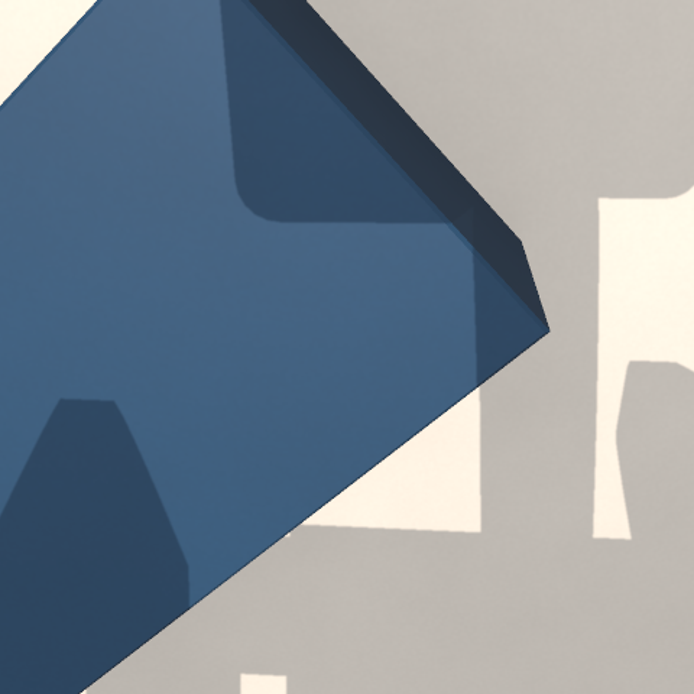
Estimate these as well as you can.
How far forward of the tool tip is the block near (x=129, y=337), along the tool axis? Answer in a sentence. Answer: Measured along the approach axis, the fingertips are short of the block near (x=129, y=337) by 0.043 metres.
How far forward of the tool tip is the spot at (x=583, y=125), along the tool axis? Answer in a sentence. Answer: Measured along the approach axis, the fingertips are short of the spot at (x=583, y=125) by 0.079 metres.
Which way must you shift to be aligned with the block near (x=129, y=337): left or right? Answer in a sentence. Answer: To center on the block near (x=129, y=337), the arm must translate left.
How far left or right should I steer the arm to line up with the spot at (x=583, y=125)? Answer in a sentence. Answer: The horizontal offset in the image from the tool tip to the spot at (x=583, y=125) is 0.033 metres right.
